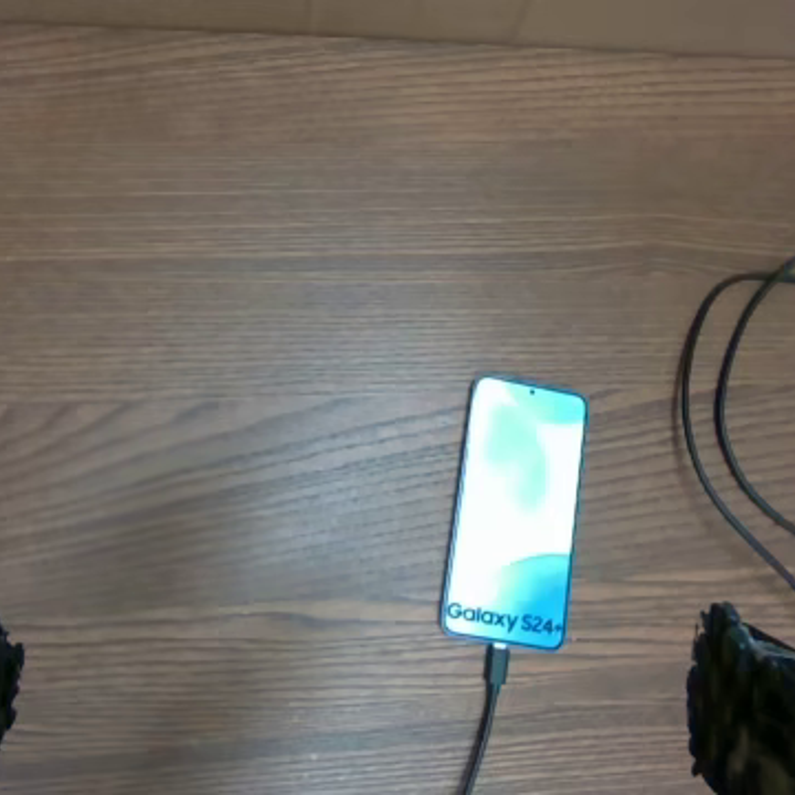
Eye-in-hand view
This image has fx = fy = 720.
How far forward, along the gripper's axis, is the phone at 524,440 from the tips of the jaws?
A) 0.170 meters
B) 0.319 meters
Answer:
B
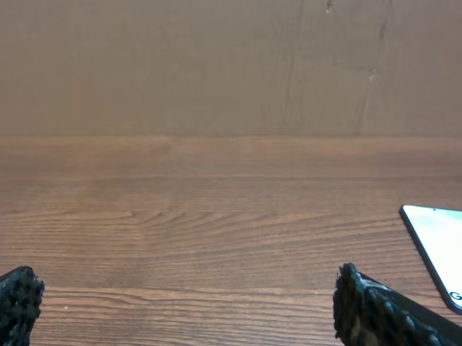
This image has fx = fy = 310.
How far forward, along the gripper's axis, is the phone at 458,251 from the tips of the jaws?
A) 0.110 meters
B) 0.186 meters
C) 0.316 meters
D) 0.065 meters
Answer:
B
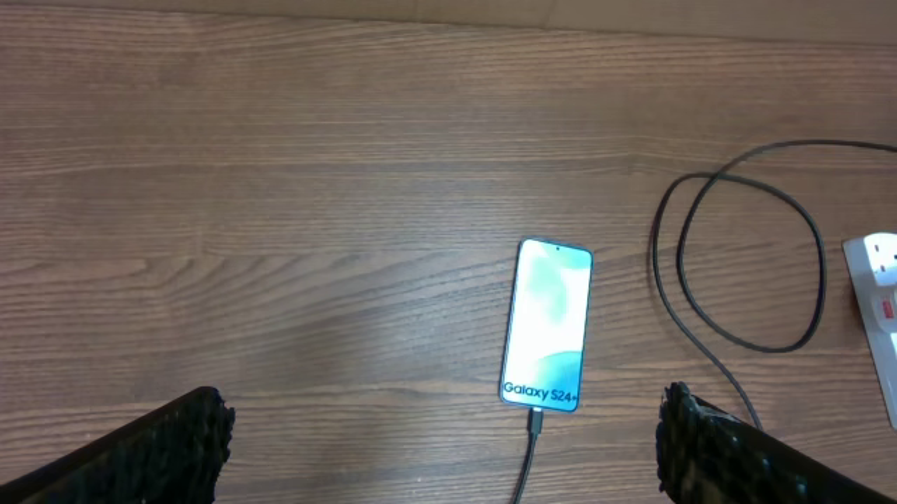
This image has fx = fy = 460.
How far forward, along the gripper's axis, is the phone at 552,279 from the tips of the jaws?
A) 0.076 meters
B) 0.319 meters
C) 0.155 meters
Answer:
B
